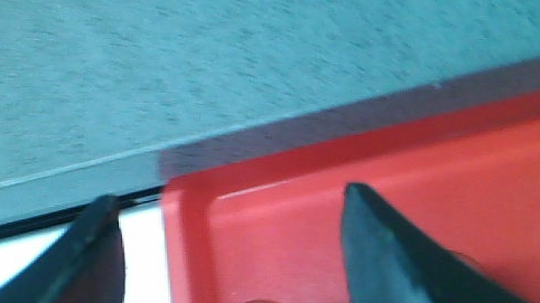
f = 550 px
**Forward distance along the gripper's axis, fingertips to the red tray at x=489, y=177? In m, please.**
0.200 meters

**Left or right: which way must the jaws travel to line up with the red tray at x=489, y=177?**
Right

